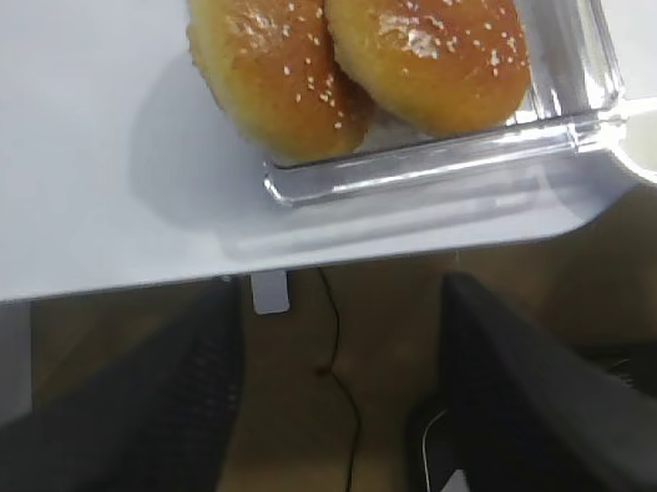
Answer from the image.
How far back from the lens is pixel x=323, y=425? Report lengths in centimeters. around 110.5 cm
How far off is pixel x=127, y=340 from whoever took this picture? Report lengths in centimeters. around 111.4 cm
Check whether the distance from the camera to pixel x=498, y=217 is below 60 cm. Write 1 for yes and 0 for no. 1
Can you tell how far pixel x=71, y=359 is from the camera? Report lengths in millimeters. around 1123 mm
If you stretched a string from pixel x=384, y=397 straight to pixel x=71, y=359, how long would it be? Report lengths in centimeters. around 56.2 cm
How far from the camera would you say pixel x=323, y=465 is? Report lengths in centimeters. around 110.4 cm
